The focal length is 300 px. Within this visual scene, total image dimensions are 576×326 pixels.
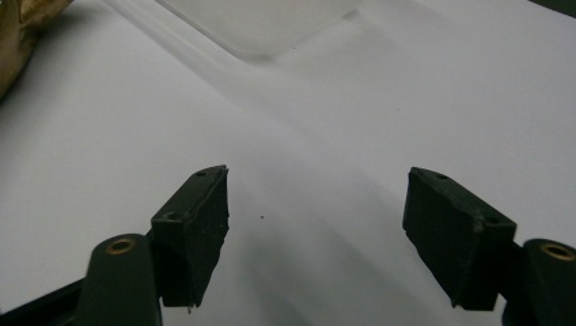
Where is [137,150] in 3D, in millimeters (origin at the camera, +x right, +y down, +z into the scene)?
(-73, -6, 143)

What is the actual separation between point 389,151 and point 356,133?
20 millimetres

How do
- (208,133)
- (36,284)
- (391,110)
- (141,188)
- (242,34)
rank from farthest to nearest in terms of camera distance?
(242,34) → (391,110) → (208,133) → (141,188) → (36,284)

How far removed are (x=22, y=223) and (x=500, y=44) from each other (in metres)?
0.324

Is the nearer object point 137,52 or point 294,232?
point 294,232

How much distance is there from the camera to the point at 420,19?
0.244 m

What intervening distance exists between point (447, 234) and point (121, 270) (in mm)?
75

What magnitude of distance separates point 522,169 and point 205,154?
0.556 ft

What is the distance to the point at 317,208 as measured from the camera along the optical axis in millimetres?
134

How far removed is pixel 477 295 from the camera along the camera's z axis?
69mm

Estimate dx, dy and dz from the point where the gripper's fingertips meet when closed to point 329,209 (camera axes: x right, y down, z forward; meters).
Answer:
(0.010, 0.015, 0.022)

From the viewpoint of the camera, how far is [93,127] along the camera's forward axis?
0.486 feet

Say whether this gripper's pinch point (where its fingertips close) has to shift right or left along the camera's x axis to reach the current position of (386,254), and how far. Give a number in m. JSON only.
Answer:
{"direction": "right", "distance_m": 0.033}

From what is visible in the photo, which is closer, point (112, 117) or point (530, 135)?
point (112, 117)

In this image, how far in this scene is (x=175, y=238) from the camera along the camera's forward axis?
0.065 meters

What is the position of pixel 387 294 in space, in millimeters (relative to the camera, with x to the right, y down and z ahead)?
(39, 52, 115)

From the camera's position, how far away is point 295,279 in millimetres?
115

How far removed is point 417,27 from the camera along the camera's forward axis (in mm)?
236

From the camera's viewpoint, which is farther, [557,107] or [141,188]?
[557,107]

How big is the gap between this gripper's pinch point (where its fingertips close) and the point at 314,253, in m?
0.032

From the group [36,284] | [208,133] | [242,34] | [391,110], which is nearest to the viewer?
[36,284]

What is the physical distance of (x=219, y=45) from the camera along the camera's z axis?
0.638 ft

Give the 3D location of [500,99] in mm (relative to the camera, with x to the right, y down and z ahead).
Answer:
(141, -42, 194)

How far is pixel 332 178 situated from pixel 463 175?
71mm

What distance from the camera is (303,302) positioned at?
11.1 centimetres

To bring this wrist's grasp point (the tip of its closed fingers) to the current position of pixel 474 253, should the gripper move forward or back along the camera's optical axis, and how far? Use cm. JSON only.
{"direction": "back", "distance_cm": 4.6}

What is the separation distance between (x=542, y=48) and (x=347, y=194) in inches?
9.10
